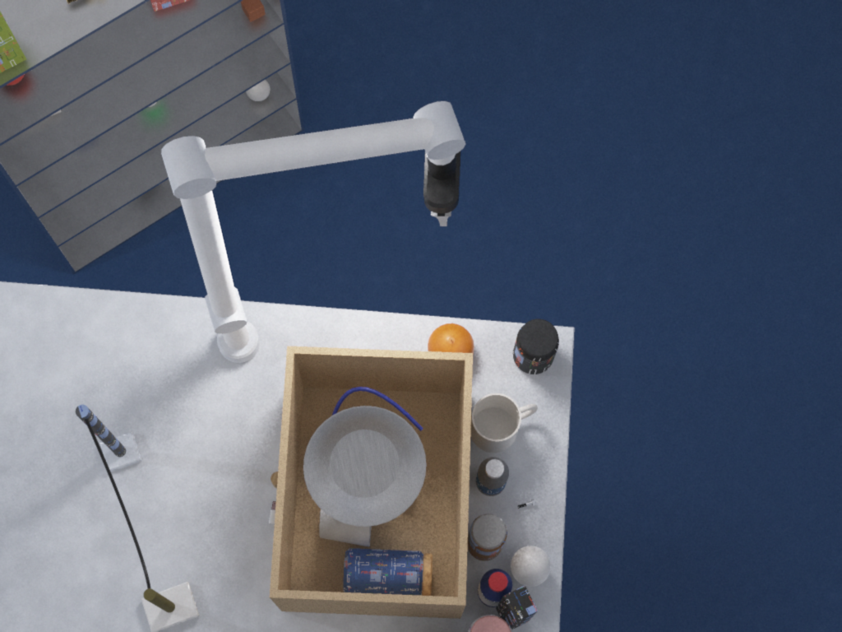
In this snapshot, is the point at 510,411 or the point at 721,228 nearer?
the point at 510,411

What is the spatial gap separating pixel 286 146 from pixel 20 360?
2.993ft

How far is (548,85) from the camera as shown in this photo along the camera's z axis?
3506 mm

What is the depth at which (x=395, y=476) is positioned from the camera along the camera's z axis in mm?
2267

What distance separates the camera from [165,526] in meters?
2.374

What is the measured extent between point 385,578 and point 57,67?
3.947ft

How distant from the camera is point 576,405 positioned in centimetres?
325.9

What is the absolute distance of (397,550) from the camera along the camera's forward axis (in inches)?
90.91

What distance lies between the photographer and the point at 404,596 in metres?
2.126

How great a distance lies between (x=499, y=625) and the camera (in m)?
2.209

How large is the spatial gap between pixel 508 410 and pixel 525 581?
0.299 m

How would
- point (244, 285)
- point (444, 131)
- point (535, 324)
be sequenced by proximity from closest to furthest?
point (444, 131) < point (535, 324) < point (244, 285)

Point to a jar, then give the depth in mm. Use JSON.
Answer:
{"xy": [487, 536], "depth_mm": 2234}

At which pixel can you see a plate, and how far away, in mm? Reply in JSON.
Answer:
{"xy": [364, 466], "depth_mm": 2261}

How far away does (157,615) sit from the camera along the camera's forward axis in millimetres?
2314

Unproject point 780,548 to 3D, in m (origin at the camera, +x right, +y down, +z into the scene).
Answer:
(0.818, 0.528, 3.163)

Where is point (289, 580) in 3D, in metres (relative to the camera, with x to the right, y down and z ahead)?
(-0.219, 0.439, 2.312)

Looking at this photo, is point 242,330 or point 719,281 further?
point 719,281

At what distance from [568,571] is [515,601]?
1017mm
